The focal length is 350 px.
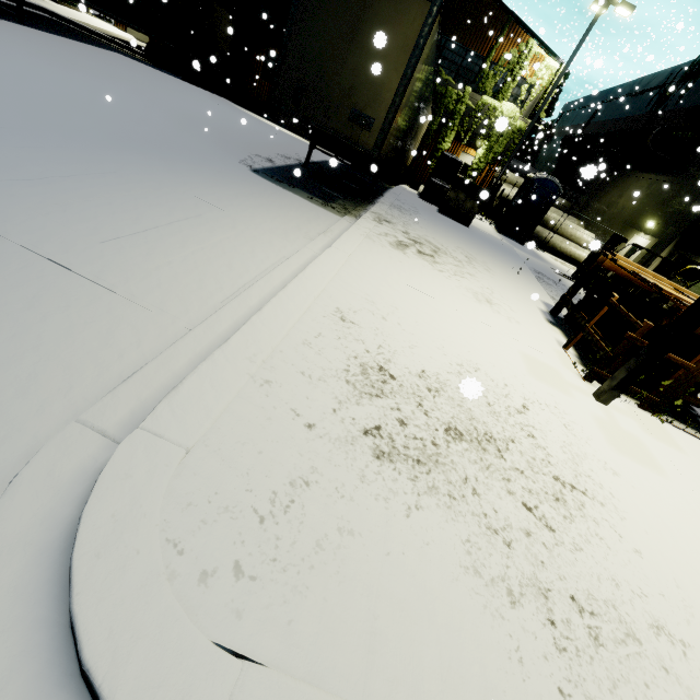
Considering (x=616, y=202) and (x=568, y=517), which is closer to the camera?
(x=568, y=517)

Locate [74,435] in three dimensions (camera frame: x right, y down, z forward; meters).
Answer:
(-1.60, 0.50, 2.03)

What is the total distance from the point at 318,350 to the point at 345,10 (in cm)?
719

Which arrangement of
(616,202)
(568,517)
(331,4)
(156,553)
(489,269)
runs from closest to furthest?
(156,553) < (568,517) < (331,4) < (489,269) < (616,202)

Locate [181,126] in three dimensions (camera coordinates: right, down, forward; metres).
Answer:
(-4.30, -5.69, 8.91)

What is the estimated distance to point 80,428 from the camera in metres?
2.08

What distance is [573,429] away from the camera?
411 cm

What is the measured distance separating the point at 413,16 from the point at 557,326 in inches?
258

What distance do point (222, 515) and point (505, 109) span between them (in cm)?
2338

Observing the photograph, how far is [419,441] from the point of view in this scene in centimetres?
288

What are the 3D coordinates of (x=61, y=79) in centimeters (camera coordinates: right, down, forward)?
(-652, -613, 792)

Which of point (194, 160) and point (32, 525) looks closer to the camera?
point (32, 525)

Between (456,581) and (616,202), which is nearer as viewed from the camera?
(456,581)

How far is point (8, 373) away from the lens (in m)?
2.23

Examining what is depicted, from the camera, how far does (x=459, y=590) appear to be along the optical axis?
6.66 ft

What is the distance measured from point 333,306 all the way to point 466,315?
261 centimetres

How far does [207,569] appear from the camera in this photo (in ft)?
5.31

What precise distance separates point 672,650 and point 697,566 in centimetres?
122

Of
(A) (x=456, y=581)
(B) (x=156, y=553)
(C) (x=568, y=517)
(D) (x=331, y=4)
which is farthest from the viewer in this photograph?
(D) (x=331, y=4)

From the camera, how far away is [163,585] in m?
1.50

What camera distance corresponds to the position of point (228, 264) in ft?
14.5

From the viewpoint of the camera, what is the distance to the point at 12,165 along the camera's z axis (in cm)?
421

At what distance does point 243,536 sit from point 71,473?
1.00 metres
